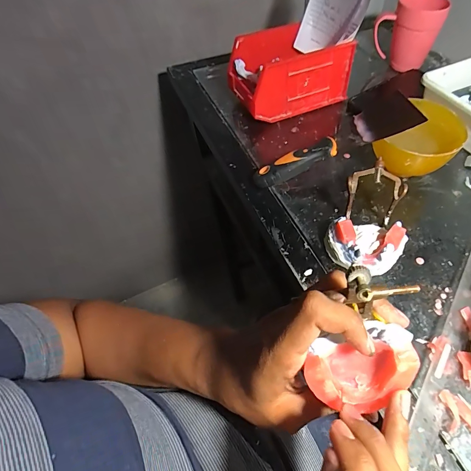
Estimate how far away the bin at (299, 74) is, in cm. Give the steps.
Edges: (227, 70), (351, 70)
True span across the view ≈ 19.1 cm
Apparent span = 351 − 227 = 124 px
Focal length ≈ 320 px
Distance from the camera = focal length × true span / apparent span = 320 × 19.1 / 124 = 49.3 cm
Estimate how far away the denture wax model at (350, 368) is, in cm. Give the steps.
Edges: (302, 368), (419, 368)
True span across the view ≈ 7.9 cm
Apparent span = 419 − 302 = 117 px
Distance from the camera = focal length × true span / apparent span = 320 × 7.9 / 117 = 21.6 cm
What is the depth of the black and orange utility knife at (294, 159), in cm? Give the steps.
Edges: (255, 183), (336, 141)
True span across the view ≈ 11.4 cm
Apparent span = √((336 − 255)² + (183 − 141)²) = 91 px
Distance from the camera = focal length × true span / apparent span = 320 × 11.4 / 91 = 40.1 cm
